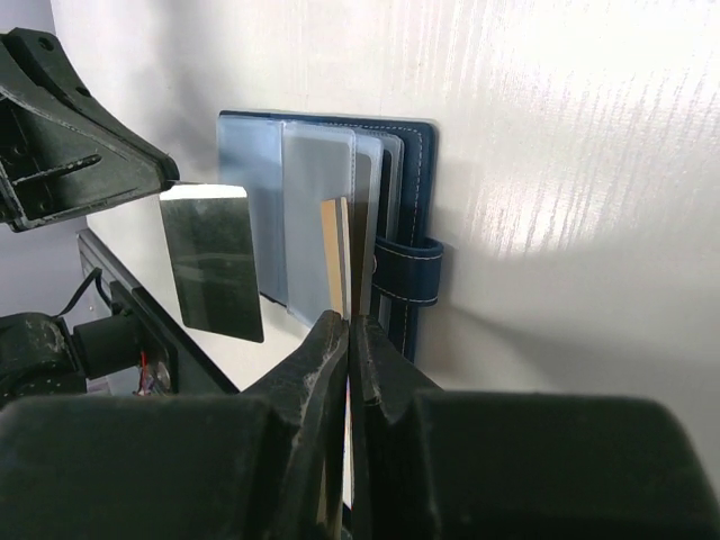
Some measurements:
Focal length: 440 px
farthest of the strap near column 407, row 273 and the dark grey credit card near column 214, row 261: dark grey credit card
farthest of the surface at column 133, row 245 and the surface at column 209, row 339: surface at column 133, row 245
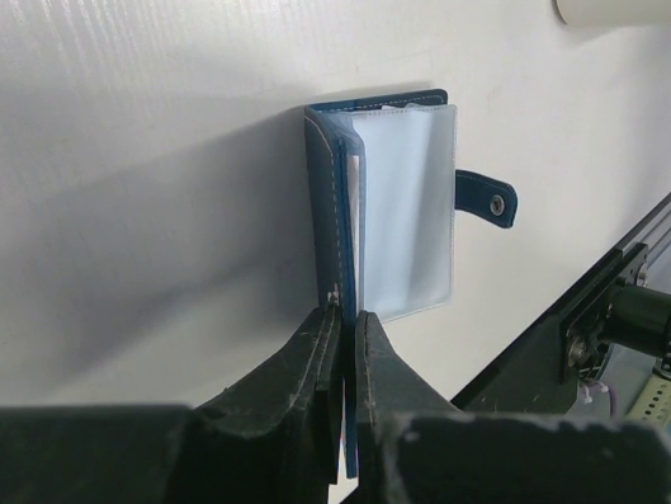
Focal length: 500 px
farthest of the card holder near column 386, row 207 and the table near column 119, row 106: card holder
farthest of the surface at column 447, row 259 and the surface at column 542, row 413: surface at column 542, row 413
